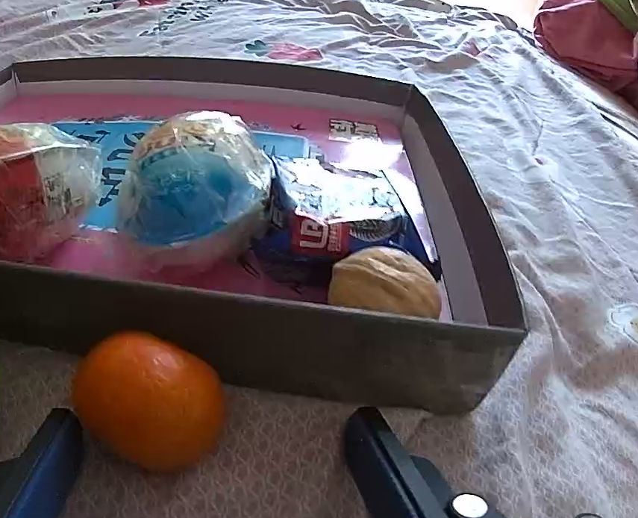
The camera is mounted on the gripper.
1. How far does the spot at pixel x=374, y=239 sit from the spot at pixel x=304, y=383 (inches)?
2.1 inches
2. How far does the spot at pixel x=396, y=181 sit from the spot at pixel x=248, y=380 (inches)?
5.8 inches
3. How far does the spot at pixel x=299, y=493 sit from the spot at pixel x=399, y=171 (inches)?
7.2 inches
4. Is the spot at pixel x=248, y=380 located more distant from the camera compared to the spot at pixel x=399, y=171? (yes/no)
no
